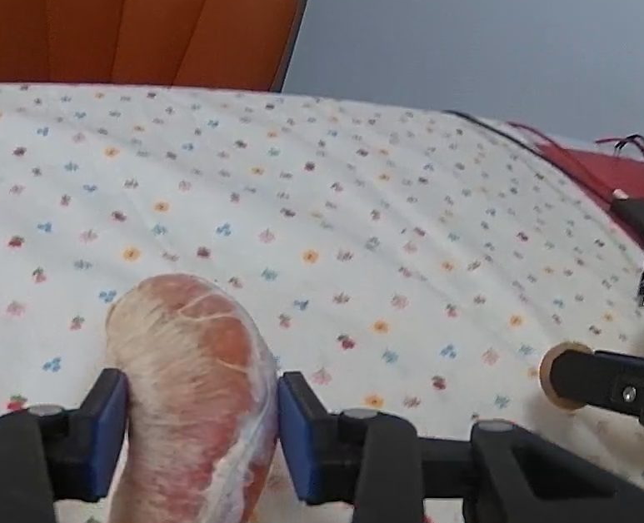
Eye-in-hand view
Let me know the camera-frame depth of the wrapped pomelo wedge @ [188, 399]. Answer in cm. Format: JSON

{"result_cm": 13.8}

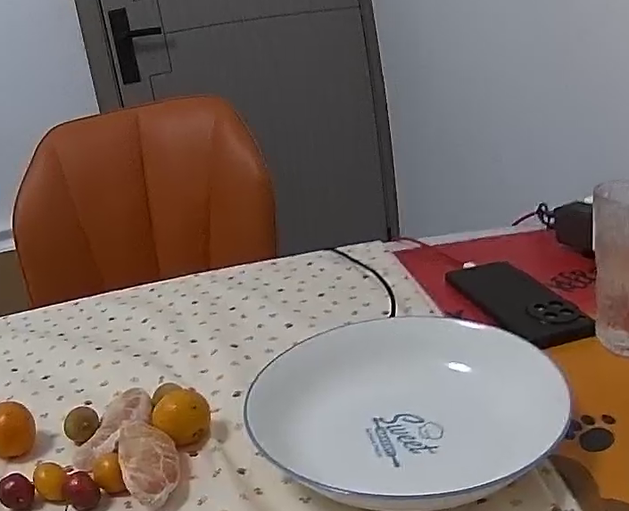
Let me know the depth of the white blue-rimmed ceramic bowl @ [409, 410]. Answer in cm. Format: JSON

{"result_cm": 44.8}

